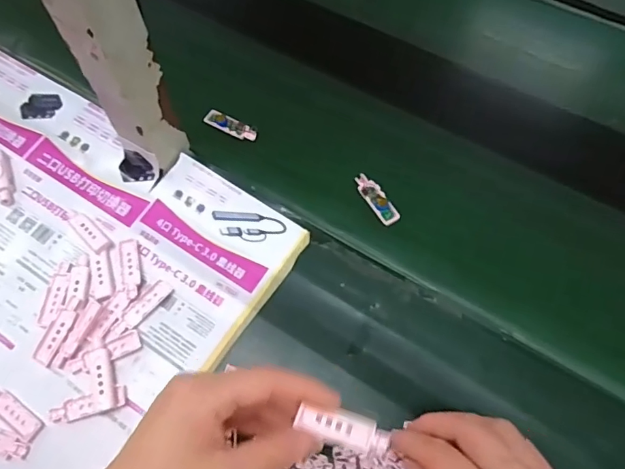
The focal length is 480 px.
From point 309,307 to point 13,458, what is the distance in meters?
0.236

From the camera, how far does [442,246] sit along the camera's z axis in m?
0.429

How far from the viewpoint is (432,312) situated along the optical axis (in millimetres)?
382

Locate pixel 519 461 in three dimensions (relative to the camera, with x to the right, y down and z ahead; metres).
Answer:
(0.115, 0.126, 0.269)

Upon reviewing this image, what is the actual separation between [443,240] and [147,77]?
279mm

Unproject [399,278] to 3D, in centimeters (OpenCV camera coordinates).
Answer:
(7.1, 3.6, 39.4)

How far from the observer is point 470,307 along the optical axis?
0.392 meters

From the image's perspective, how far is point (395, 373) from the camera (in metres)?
0.368

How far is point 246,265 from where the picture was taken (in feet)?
1.311

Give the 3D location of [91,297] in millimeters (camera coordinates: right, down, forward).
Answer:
(-176, 51, 382)

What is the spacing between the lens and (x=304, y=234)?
0.411m

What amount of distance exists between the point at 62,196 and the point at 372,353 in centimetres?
30.4

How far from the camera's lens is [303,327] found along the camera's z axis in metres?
0.380

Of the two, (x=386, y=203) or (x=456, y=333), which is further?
(x=386, y=203)

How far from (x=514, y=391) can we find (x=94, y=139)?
0.419 m

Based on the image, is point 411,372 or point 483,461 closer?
point 483,461

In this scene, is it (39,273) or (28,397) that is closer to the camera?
(28,397)

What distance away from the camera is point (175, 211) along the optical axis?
41.9 cm

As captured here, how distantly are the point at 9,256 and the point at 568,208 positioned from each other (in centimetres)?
49.2

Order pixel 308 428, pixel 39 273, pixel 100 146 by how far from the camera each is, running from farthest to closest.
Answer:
pixel 100 146 → pixel 39 273 → pixel 308 428

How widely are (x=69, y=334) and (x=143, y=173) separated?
0.487 ft

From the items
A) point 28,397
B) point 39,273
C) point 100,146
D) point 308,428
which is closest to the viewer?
point 308,428

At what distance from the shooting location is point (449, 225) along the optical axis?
0.436 m
